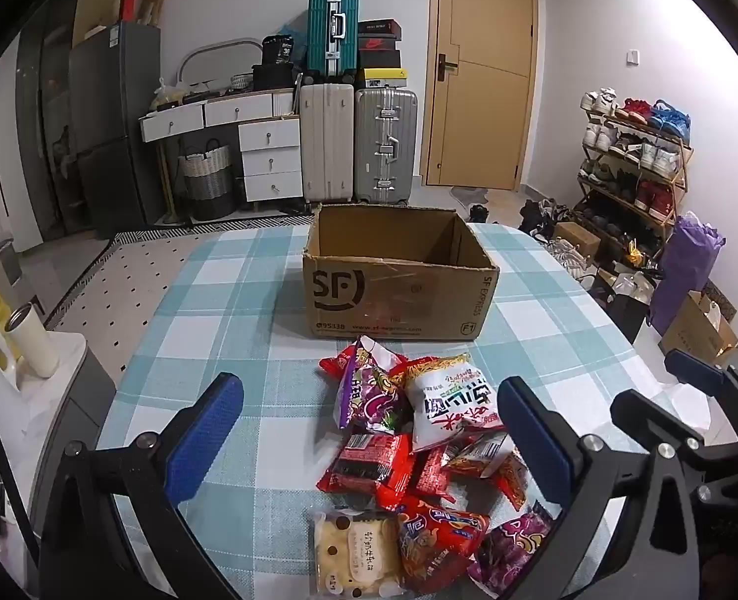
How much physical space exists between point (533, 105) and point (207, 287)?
2.74 metres

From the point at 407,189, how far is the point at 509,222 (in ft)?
2.33

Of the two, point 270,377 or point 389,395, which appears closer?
point 389,395

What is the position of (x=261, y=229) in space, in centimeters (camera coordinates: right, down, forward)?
(-21.7, -14.0, 57.4)

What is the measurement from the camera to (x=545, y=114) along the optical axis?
1.86 m

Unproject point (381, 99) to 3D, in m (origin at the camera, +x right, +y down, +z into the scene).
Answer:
(0.066, -1.080, 1.389)

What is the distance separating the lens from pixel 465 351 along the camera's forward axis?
13.28 inches

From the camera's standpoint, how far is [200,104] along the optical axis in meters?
1.21

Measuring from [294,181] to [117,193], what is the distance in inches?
48.57

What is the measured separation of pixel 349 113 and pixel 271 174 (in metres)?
0.56

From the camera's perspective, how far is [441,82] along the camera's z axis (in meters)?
1.77

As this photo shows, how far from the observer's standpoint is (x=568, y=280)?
1.512ft

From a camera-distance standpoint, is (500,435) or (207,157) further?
(207,157)

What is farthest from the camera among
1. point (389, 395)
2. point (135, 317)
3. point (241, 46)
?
point (241, 46)

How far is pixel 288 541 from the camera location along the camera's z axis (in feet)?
0.57

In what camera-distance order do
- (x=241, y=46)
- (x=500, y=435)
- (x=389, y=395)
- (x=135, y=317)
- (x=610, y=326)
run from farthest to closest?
(x=241, y=46) > (x=135, y=317) > (x=610, y=326) > (x=389, y=395) > (x=500, y=435)

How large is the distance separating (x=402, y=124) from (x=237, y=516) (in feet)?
5.79

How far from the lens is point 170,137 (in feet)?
5.13

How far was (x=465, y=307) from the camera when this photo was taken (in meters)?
0.31

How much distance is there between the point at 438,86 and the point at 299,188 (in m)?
1.29

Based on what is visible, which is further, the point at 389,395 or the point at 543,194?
the point at 543,194

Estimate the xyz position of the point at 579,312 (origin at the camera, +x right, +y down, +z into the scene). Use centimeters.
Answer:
(33.0, 2.2, 39.3)

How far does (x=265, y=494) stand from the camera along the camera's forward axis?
204 mm
